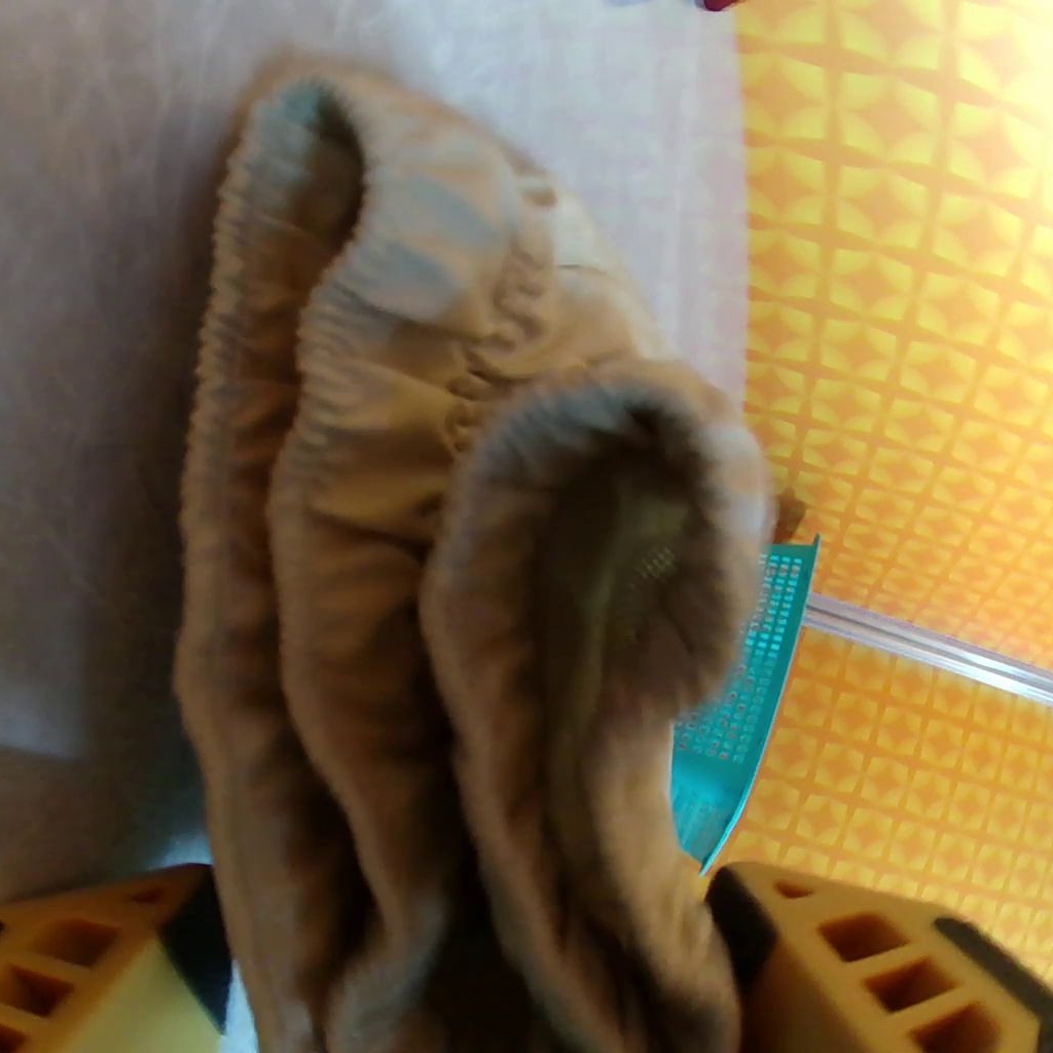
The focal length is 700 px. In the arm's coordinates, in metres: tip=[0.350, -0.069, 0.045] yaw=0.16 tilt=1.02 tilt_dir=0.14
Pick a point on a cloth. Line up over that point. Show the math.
Cloth: pixel (448, 861)
Going straight down, the gripper lands at: (241, 771)
Offset right in the image ≈ -0.010 m, after correcting for the viewing angle (in raw pixels, the point is right of the landing spot)
Offset up in the image ≈ 0.021 m, after correcting for the viewing angle (in raw pixels, the point is below the landing spot)
Image right, in the arm's axes = (cos(yaw), sin(yaw)) = (cos(0.16), sin(0.16)) = (0.987, 0.159)
Image up, in the arm's axes = (-sin(yaw), cos(yaw)) = (-0.159, 0.987)
Move = offset right · image right + offset up · image up = -0.010 · (0.987, 0.159) + 0.021 · (-0.159, 0.987) = (-0.013, 0.019) m
Goal = tip + move = (0.350, -0.069) + (-0.013, 0.019) = (0.337, -0.050) m
Length of the move = √((-0.013)² + 0.019²) = 0.023 m
Already lined up (within 0.02 m)? 0.023 ≥ 0.02, so no
